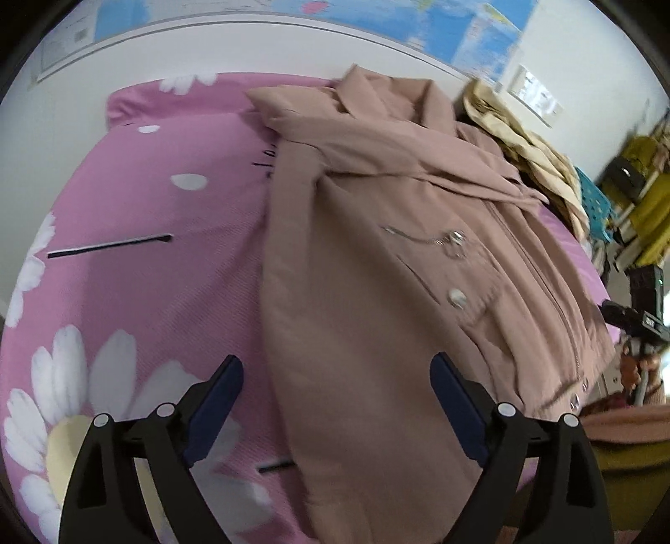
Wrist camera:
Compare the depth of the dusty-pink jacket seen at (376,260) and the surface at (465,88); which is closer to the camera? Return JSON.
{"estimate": "dusty-pink jacket seen at (376,260)"}
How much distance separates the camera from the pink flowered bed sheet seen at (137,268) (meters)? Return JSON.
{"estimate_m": 0.124}
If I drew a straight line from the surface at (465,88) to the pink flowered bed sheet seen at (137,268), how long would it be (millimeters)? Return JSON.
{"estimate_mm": 598}
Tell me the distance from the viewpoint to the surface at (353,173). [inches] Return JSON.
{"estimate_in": 8.1}
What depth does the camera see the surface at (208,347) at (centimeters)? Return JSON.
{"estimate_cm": 11.3}
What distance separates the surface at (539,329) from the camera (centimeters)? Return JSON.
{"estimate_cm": 16.9}
